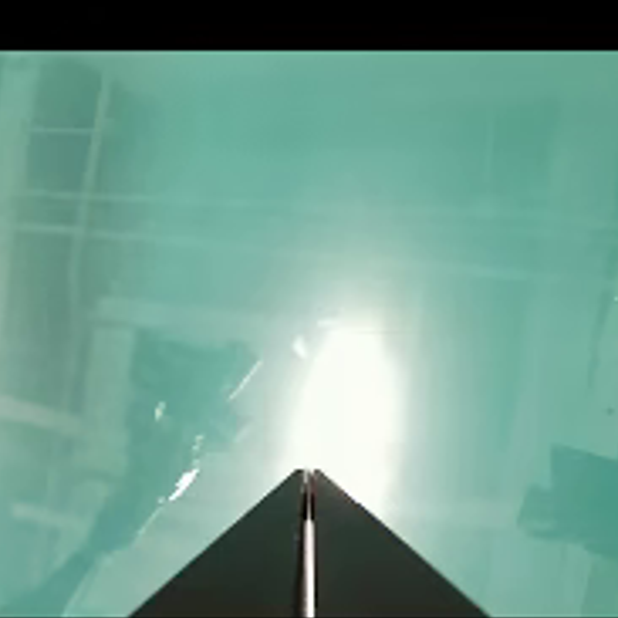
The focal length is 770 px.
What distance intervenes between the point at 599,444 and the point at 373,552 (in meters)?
0.237

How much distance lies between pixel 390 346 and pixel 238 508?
0.359 ft

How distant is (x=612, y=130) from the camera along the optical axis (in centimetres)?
34.1

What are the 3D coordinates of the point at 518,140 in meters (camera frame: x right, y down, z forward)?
(0.092, -0.074, 0.354)

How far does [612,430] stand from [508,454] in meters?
0.044

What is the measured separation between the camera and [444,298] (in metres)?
0.360

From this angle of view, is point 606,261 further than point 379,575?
Yes

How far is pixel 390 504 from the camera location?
0.357 m

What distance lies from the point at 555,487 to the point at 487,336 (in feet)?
0.237

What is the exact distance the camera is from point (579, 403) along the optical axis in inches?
13.16

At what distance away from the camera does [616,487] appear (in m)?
0.324

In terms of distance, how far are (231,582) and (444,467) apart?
0.840 feet

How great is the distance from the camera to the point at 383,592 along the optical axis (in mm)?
107

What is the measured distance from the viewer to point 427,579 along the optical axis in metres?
0.111

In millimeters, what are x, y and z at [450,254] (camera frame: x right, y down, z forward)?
(65, -24, 361)

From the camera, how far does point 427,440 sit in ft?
1.169

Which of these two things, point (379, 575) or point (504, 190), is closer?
point (379, 575)

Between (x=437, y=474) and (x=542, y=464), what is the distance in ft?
0.151

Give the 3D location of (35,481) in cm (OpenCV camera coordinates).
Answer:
(-14.5, 9.1, 39.7)

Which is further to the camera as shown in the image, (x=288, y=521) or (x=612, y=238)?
(x=612, y=238)

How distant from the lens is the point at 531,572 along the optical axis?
332mm
